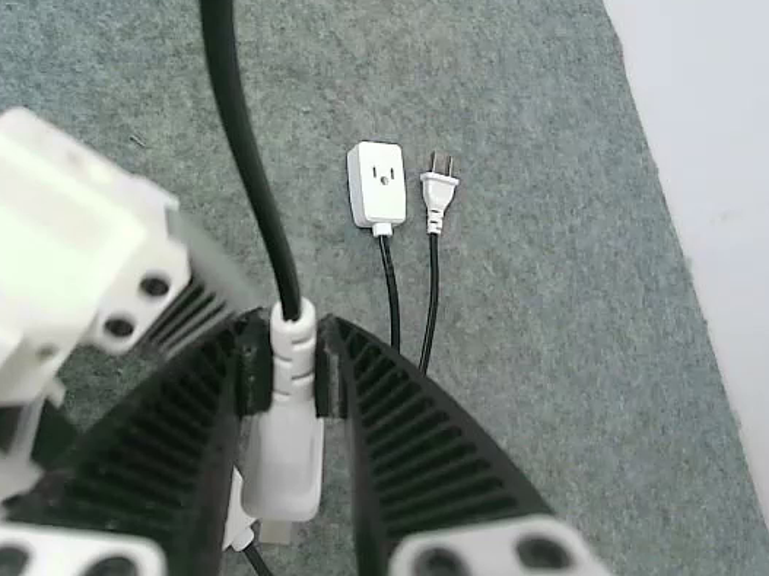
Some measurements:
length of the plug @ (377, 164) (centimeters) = 5.6
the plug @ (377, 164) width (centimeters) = 3.4
